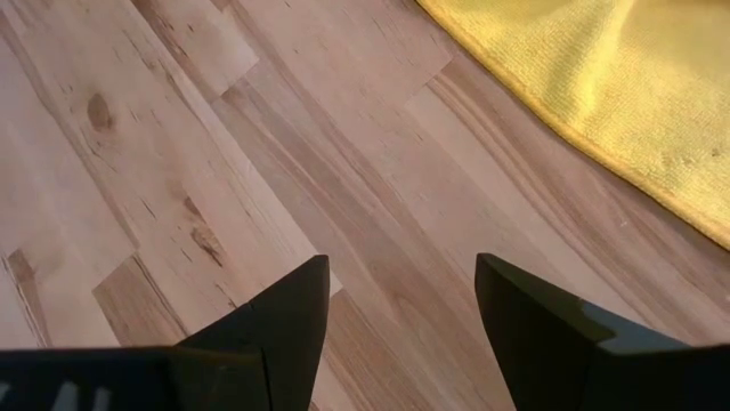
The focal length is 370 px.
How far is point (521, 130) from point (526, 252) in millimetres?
64

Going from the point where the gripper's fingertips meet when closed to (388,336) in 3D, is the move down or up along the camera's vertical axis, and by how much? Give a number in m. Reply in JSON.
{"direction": "down", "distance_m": 0.048}

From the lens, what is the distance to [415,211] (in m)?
0.200

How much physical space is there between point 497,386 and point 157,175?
0.237m

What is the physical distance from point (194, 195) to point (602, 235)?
0.232 metres

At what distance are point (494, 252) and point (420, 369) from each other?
7.0cm

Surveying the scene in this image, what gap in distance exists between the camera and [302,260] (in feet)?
0.690

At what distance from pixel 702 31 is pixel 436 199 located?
0.151m

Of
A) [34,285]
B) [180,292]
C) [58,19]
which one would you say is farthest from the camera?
[58,19]

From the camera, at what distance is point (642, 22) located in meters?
0.185

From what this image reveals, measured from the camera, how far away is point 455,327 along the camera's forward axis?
18.6 centimetres

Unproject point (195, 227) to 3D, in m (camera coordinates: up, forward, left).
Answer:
(-0.013, 0.231, 0.109)

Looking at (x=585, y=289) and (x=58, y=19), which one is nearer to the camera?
(x=585, y=289)

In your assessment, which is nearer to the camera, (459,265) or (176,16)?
(459,265)

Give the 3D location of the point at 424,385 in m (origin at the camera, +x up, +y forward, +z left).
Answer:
(-0.089, 0.185, -0.028)

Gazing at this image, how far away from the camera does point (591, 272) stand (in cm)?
17.6

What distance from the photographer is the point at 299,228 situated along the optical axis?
215mm

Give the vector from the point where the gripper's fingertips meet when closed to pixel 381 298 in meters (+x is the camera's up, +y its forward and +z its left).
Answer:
(-0.030, 0.088, 0.004)

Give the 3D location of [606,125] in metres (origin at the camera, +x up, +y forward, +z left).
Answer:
(0.041, 0.183, -0.117)

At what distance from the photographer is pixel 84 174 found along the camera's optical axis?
254mm

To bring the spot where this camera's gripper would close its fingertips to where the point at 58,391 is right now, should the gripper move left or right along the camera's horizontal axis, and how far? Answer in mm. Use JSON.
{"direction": "left", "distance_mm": 41}

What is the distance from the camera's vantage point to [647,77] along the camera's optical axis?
181 mm

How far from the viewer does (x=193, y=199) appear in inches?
9.20

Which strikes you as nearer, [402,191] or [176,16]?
[402,191]

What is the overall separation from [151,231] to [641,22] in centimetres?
30.3

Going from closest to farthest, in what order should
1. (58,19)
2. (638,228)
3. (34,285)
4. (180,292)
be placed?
1. (638,228)
2. (180,292)
3. (34,285)
4. (58,19)

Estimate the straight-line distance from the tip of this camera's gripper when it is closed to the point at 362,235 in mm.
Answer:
96
